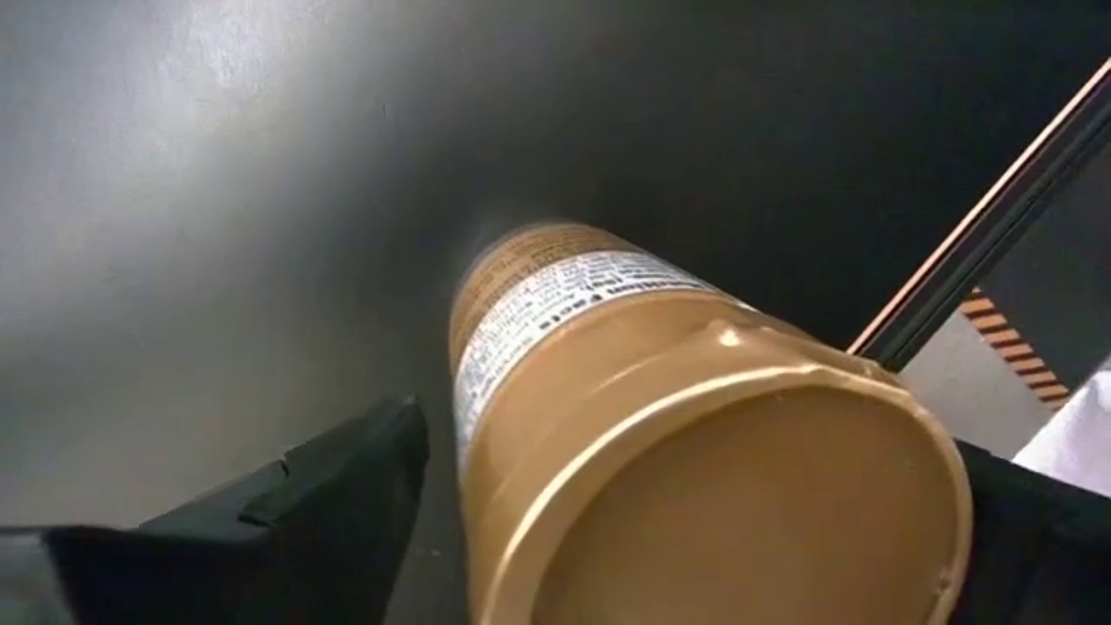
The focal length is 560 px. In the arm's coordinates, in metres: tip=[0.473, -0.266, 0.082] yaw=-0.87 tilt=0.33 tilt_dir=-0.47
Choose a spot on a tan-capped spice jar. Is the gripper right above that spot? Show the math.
Tan-capped spice jar: at (696, 433)
Spot straight below the gripper: (613, 415)
Gap right in the picture ≈ -0.012 m, after correcting for the viewing angle (in raw pixels, the point is right of the landing spot)
Gap up in the picture ≈ 0.019 m, after correcting for the viewing angle (in raw pixels, the point is below the landing spot)
Picture right, in the arm's axes = (cos(yaw), sin(yaw)) = (cos(-0.87), sin(-0.87)) = (0.645, -0.764)
Picture up, in the arm's axes = (-sin(yaw), cos(yaw)) = (0.764, 0.645)
Move = gap right * picture right + gap up * picture up = -0.012 * (0.645, -0.764) + 0.019 * (0.764, 0.645) = (0.007, 0.021) m
Goal = tip + move = (0.473, -0.266) + (0.007, 0.021) = (0.480, -0.245) m
Distance to move = sqrt(0.007^2 + 0.021^2) = 0.022 m
Lined up (within 0.02 m)? 0.022 >= 0.02, so no
